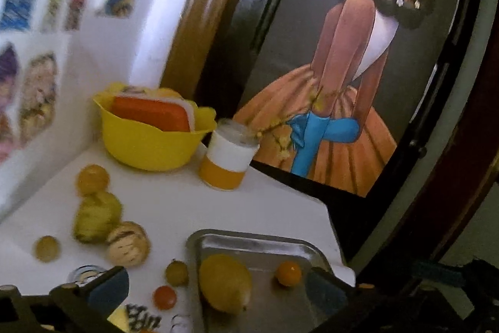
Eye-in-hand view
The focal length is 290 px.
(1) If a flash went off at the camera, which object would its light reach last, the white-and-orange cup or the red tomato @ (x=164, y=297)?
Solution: the white-and-orange cup
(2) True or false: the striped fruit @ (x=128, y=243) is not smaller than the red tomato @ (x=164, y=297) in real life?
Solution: true
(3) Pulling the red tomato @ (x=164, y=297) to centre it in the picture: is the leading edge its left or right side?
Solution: right
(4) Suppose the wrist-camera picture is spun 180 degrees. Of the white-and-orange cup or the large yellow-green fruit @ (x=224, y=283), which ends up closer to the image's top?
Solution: the large yellow-green fruit
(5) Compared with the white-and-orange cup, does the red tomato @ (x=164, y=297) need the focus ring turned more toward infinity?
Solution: no
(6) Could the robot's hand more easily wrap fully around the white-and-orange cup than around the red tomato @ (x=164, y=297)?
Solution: no
